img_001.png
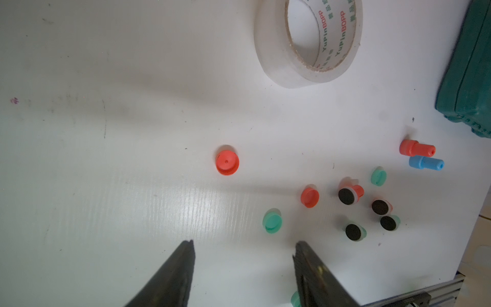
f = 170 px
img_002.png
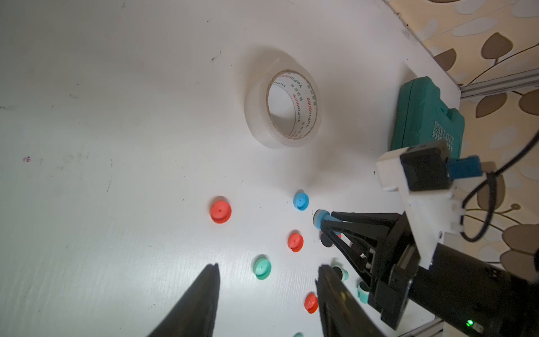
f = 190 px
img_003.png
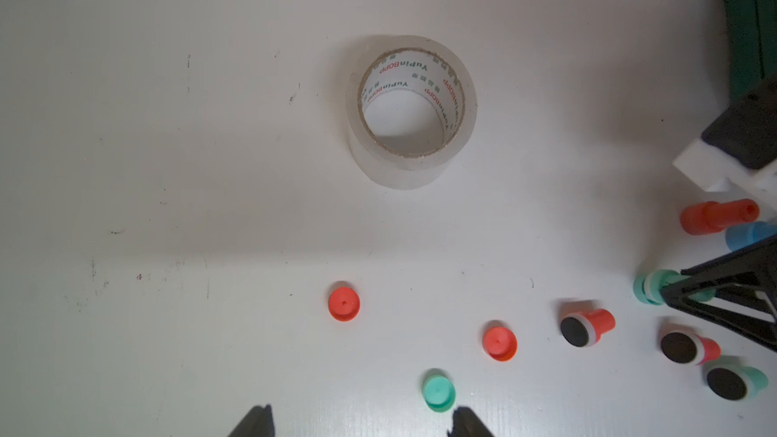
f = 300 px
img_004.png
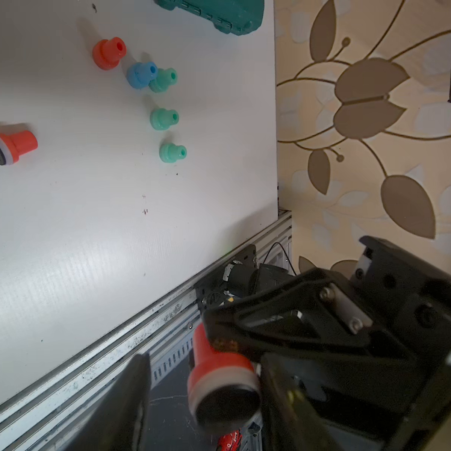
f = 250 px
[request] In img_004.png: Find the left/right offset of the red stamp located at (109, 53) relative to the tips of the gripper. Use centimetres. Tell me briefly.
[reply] Looks like 10.4 centimetres to the left.
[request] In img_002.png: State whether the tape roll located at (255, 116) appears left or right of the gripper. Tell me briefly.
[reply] From what I can see, left.
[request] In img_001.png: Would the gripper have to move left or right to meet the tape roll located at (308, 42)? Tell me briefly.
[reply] Right!
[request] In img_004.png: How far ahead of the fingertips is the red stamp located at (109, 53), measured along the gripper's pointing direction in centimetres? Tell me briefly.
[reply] Approximately 25.8 centimetres.
